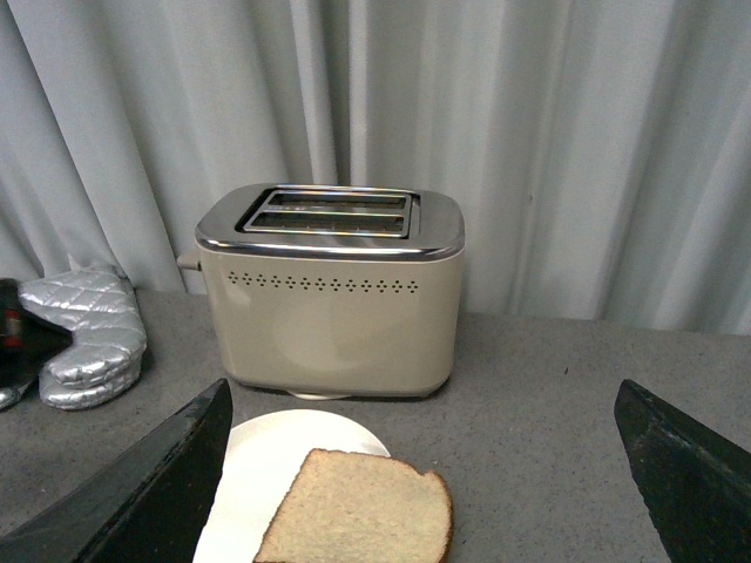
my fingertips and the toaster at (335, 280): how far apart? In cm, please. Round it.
31cm
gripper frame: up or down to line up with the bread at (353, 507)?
down
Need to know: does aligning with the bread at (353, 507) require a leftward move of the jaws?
yes
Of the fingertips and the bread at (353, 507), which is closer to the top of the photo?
the fingertips
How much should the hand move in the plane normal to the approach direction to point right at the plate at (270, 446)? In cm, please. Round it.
left by 11cm, down by 28cm
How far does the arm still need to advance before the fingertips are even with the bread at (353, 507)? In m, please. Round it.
0.15m
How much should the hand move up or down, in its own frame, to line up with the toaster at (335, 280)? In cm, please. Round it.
down by 13cm
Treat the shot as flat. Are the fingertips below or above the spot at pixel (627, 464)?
above
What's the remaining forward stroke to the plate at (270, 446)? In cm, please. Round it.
23cm
